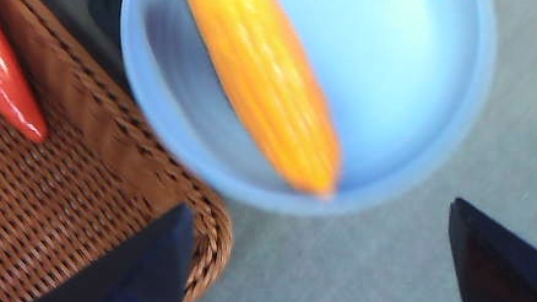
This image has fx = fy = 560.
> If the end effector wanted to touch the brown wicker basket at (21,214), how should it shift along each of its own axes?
The gripper should go 7.8 in left, 5.5 in down and 8.2 in forward.
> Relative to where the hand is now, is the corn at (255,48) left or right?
Left, I think.
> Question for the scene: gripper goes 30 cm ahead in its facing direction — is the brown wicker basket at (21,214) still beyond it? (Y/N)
N
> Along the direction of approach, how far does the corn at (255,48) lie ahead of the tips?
Looks like 6.4 in.
